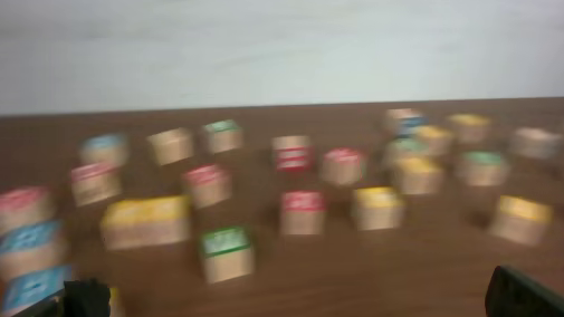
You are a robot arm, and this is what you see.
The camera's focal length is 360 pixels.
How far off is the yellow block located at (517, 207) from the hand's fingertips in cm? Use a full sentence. The yellow block located at (517, 207) is located 36.6 cm from the end effector's fingertips.
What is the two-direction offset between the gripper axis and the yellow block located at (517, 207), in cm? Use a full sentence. To line the gripper up with the yellow block located at (517, 207) in its own frame, it should move 23.9 cm to the right and 12.8 cm down.
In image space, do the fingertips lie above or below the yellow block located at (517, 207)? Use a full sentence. The fingertips appear below the yellow block located at (517, 207) in the picture.
